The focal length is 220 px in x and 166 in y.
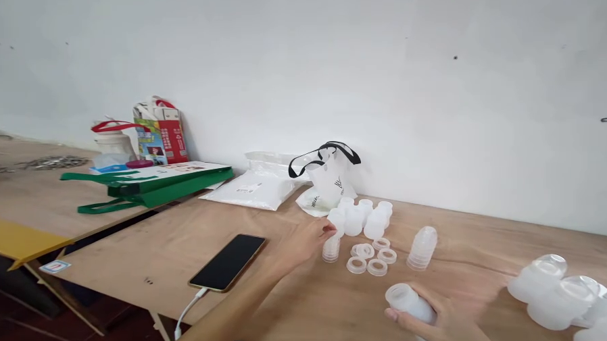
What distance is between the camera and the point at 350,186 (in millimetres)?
775

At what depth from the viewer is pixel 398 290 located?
0.28 m

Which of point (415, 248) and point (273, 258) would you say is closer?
point (273, 258)

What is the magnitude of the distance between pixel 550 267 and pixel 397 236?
301 mm

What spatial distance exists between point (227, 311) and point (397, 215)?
1.848 feet

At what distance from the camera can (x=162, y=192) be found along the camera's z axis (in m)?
0.74

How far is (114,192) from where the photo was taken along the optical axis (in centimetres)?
78.7

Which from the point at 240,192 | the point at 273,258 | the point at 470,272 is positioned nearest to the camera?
the point at 273,258

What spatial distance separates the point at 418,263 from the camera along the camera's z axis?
1.423 ft

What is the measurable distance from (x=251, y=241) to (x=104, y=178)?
1.657 ft

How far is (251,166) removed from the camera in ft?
3.13

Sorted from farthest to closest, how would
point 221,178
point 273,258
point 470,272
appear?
1. point 221,178
2. point 470,272
3. point 273,258

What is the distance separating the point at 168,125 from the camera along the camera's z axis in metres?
0.93

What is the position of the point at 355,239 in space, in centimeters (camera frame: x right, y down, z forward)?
(13.8, 23.9, 54.1)

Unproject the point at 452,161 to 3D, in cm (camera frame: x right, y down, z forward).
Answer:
(47.4, -3.7, 62.3)

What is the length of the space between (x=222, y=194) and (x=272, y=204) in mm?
194

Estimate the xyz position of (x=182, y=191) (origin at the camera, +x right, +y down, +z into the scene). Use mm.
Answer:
(-398, 95, 792)

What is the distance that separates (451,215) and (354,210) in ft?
1.26

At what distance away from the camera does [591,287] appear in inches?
10.34

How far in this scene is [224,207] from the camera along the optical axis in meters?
0.72

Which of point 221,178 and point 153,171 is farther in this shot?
point 221,178

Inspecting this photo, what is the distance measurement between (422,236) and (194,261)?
1.626 ft
